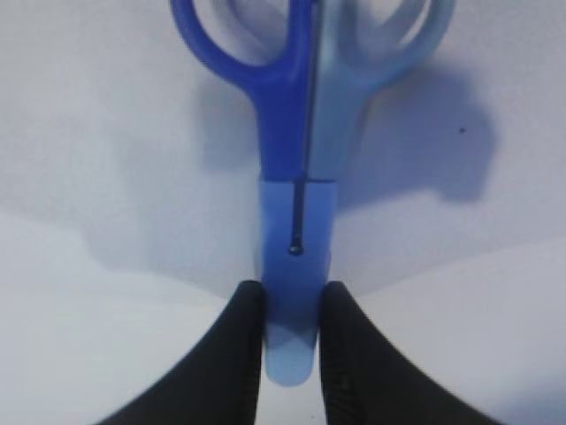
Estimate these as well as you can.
Operator: How far are you from the blue scissors at (297, 178)? Measure from the fingertips. (Unit: m) Leave out the unit.
Robot: 0.044
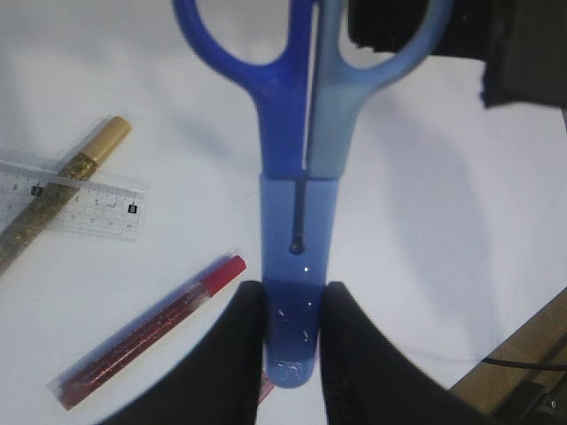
Operator: How far are you from the blue scissors at (297, 133)? Measure from the fingertips. (Unit: m) Leave out the unit.
Robot: 0.054
